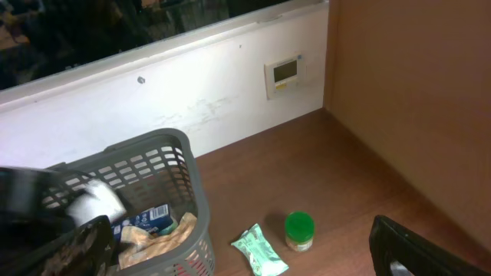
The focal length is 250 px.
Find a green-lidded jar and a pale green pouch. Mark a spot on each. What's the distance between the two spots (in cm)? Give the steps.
Green-lidded jar: at (299, 222), depth ≈ 55.9 cm
Pale green pouch: at (261, 252), depth ≈ 58.2 cm
Gap in the image plane ≈ 11.4 cm
Depth gap = 58.2 - 55.9 = 2.3 cm
Distance = √(gap in the image plane² + depth gap²) = √(11.4² + 2.3²) = 11.6 cm
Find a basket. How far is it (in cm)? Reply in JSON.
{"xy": [146, 165], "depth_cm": 59.4}
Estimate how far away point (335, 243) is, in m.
0.596
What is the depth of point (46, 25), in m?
0.547
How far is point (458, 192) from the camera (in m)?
0.557
